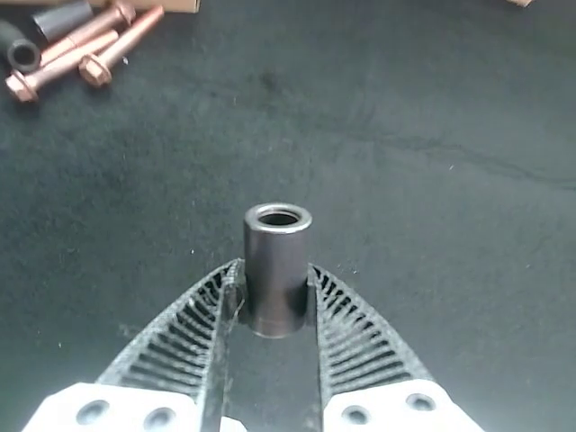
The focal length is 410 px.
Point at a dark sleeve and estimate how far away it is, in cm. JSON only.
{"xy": [277, 256], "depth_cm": 12.0}
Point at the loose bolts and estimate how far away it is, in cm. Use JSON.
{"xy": [85, 40], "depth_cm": 26.7}
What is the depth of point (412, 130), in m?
0.317
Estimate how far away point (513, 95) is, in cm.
35.5
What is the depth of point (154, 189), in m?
0.259
